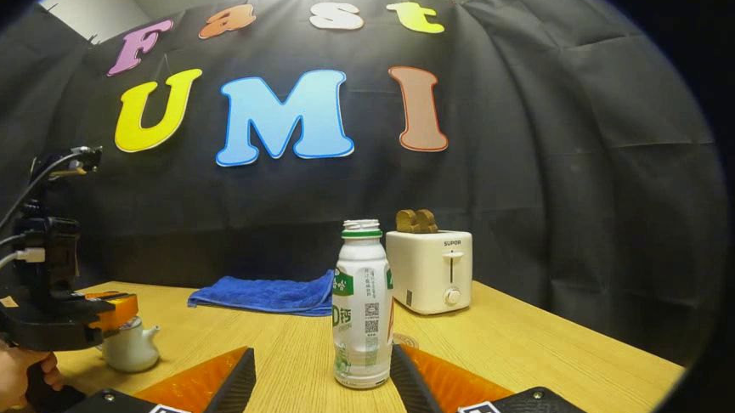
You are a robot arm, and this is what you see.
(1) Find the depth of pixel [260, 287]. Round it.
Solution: Close to 56 cm.
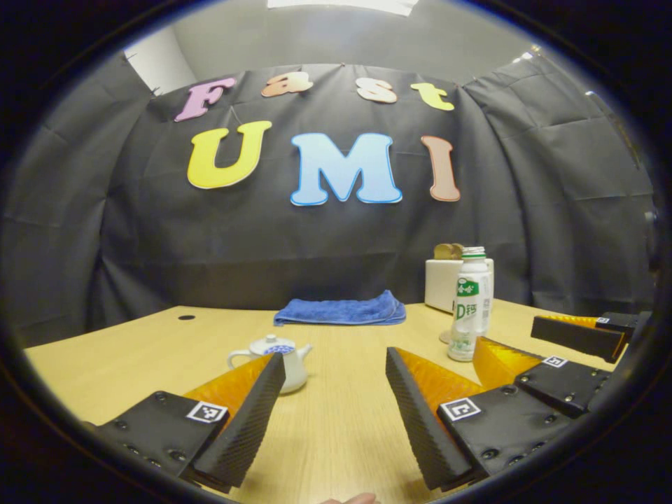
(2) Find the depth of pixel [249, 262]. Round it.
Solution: Close to 58 cm.
